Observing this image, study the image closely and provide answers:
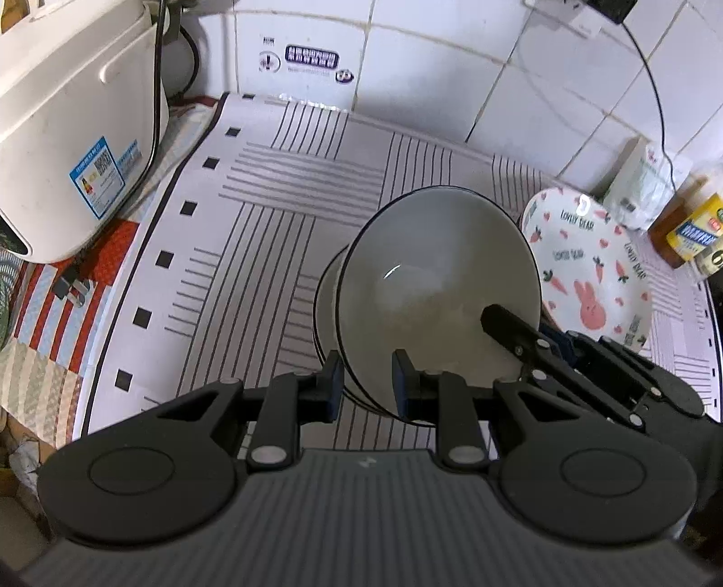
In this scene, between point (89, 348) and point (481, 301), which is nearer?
point (481, 301)

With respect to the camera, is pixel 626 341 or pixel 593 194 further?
pixel 593 194

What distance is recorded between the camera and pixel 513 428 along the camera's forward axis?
0.231ft

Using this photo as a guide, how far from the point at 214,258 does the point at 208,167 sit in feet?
0.352

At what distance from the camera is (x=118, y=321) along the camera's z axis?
23.3cm

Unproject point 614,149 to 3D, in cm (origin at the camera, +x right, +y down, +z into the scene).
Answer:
(33.9, -17.5, 33.8)

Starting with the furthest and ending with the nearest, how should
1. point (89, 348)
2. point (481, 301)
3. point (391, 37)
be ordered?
1. point (391, 37)
2. point (89, 348)
3. point (481, 301)

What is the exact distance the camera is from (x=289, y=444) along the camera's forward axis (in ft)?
0.209

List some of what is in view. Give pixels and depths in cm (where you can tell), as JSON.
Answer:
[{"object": "white rice cooker", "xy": [68, 136]}, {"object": "striped mat", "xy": [271, 225], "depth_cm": 29.7}, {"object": "bag", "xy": [642, 188], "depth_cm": 32.0}]

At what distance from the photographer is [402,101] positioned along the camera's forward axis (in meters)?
0.359

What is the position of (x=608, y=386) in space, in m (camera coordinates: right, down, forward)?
(0.132, 0.058, 0.140)

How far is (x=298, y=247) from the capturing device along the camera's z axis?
292mm

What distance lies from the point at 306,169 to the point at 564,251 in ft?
0.939

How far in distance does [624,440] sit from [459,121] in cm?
39.8

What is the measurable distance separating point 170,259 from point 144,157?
0.379 ft

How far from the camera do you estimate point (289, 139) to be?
0.346 metres

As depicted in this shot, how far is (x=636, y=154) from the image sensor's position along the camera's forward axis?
1.017 feet

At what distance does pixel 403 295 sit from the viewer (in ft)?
0.581
